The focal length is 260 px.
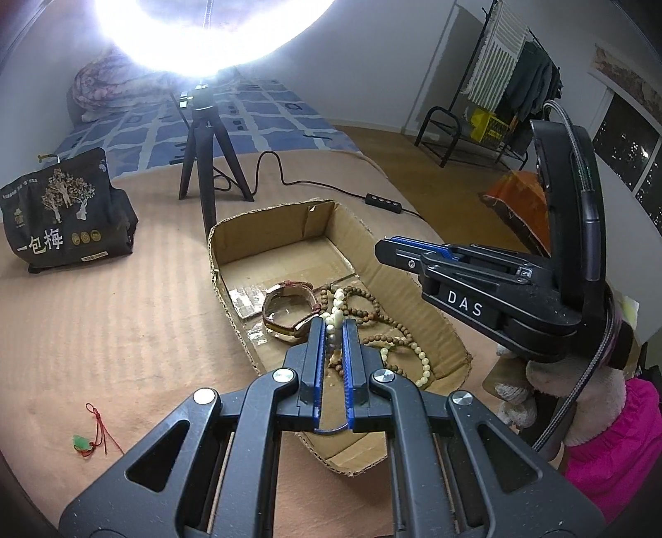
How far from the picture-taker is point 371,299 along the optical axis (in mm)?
297

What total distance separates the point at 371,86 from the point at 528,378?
188.8 cm

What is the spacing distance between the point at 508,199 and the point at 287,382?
1.666 meters

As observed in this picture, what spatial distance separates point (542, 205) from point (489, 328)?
5.051 feet

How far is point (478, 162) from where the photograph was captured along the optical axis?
1.985m

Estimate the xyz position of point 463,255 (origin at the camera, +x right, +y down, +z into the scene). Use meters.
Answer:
(0.092, -0.004, 0.161)

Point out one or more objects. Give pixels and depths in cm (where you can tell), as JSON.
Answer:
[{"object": "cream bead bracelet", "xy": [336, 308]}, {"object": "black tripod", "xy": [203, 166], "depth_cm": 25.6}, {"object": "open cardboard box", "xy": [426, 315], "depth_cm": 25.0}, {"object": "leather-strap watch", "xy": [286, 302], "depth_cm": 26.9}, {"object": "black snack bag", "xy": [62, 215]}]

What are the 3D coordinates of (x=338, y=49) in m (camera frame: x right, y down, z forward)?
(0.038, -1.296, 1.165)

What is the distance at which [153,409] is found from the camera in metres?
0.162

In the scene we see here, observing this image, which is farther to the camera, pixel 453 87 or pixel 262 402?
pixel 453 87

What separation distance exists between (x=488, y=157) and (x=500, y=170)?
0.235 meters

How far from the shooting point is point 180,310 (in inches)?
9.35

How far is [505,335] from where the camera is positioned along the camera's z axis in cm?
8.2

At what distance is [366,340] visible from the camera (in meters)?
0.252

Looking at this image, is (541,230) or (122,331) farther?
(541,230)

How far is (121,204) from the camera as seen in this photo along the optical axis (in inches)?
9.11

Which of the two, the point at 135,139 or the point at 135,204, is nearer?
the point at 135,204

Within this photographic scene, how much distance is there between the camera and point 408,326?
27.0 cm
